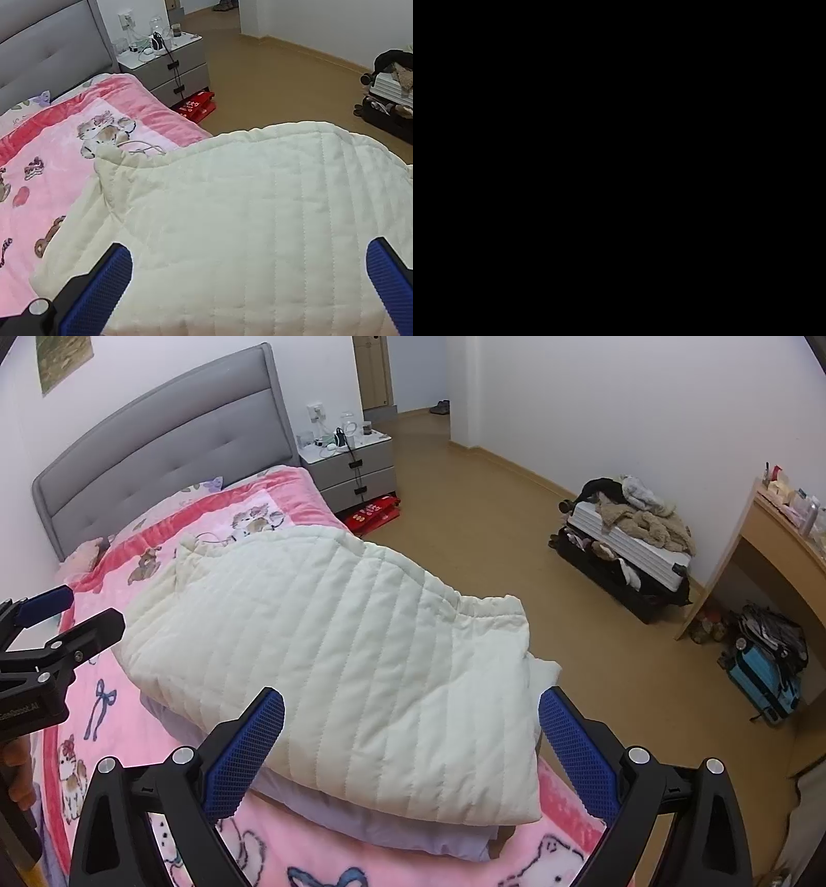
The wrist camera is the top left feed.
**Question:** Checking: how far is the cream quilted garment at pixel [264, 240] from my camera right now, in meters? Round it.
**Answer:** 0.23 meters

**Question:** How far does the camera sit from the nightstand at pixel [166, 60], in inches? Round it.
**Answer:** 58 inches

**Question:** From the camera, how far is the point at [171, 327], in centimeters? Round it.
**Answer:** 22 centimeters

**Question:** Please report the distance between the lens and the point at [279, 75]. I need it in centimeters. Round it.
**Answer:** 192 centimeters

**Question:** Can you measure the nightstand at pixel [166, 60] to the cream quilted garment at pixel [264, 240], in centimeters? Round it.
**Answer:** 141 centimeters

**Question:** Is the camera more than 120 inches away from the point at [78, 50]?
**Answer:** No

